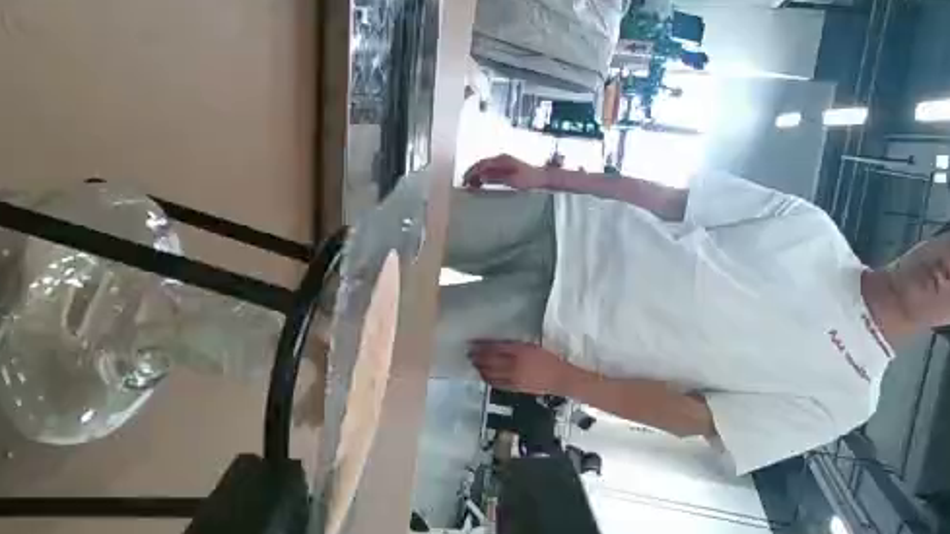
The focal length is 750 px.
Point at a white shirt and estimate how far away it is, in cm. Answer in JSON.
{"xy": [731, 303], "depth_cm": 121.0}
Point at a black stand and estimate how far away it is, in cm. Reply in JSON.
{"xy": [296, 303], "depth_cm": 17.0}
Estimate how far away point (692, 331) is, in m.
1.214
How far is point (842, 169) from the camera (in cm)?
575.2
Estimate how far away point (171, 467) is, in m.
0.363
